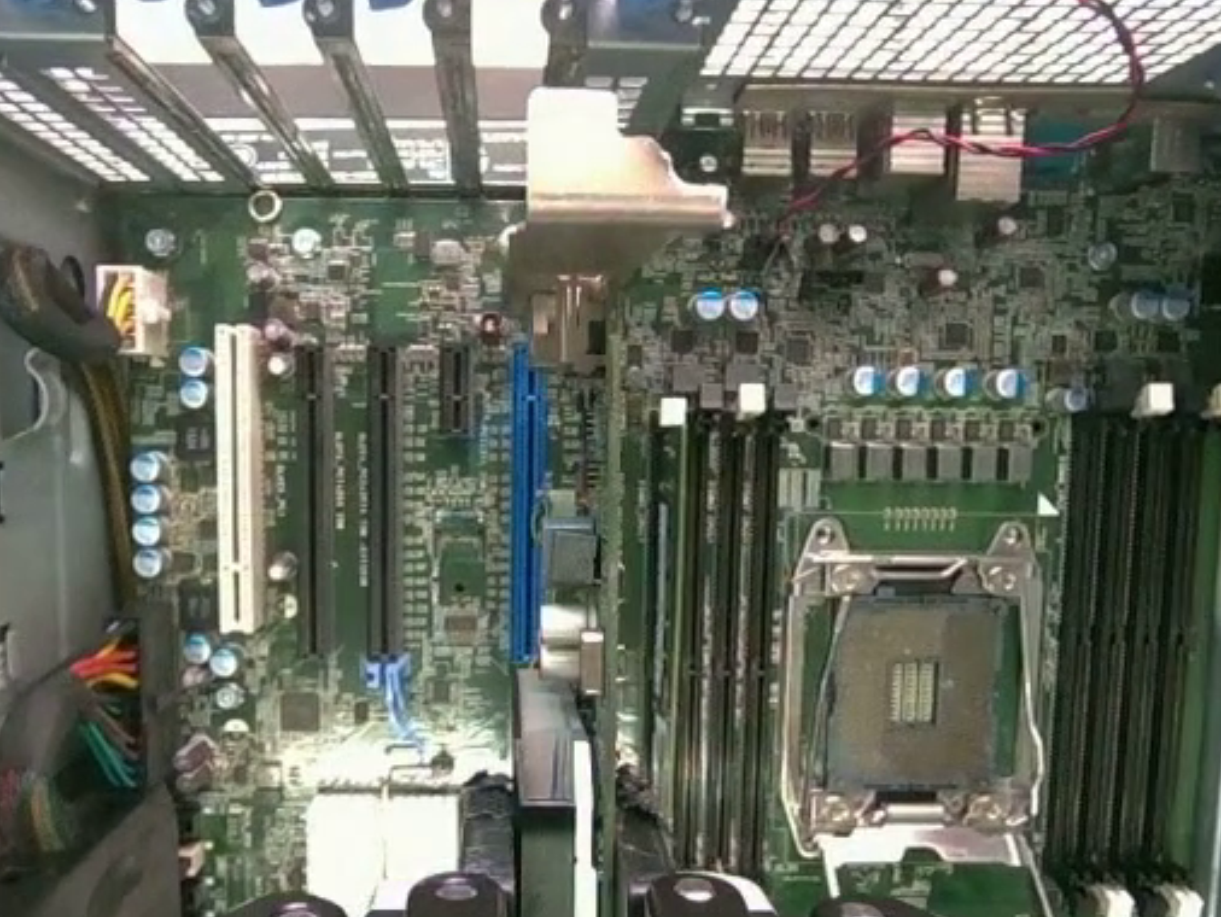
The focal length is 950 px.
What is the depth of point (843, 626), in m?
0.279
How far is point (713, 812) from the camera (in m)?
0.284
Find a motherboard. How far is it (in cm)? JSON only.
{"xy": [881, 450], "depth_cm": 26.9}
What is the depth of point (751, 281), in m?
0.272
